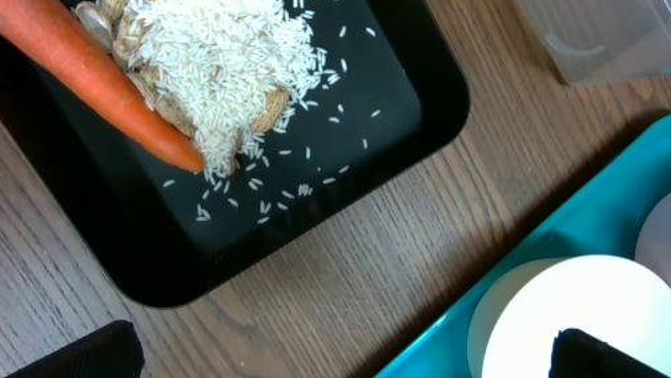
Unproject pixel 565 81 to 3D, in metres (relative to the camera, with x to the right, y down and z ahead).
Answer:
(0.139, -0.065, 0.257)

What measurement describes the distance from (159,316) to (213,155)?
0.092 m

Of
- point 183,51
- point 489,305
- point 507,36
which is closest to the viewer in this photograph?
point 183,51

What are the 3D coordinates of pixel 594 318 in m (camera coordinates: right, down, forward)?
(0.147, 0.074, 0.239)

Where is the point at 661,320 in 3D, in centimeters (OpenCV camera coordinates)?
(17.9, 7.2, 23.0)

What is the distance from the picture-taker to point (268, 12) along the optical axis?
0.735 ft

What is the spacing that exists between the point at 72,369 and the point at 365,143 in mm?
186

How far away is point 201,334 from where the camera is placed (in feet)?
0.776

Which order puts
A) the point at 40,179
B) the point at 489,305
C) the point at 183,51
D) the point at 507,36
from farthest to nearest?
the point at 507,36
the point at 489,305
the point at 183,51
the point at 40,179

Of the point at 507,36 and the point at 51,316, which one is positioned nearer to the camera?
the point at 51,316

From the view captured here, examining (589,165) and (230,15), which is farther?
(589,165)

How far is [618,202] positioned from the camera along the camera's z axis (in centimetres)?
26.1

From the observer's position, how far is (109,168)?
0.222 meters

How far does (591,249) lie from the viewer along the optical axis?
0.260m

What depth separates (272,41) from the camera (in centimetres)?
22.2

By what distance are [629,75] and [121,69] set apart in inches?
9.68

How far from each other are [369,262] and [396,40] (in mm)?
124

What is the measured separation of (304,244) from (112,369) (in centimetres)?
15.8

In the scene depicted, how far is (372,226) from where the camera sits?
0.246 meters

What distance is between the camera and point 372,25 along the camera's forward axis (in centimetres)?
23.6

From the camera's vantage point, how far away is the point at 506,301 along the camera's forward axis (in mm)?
210

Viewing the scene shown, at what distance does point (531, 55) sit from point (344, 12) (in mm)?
115
